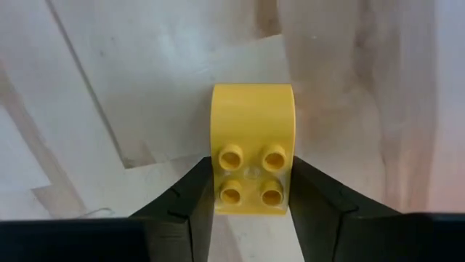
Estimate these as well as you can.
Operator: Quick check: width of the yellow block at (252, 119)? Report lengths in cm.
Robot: 3.2
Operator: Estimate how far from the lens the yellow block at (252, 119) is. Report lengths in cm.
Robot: 8.9
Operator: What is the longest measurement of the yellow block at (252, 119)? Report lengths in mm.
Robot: 55
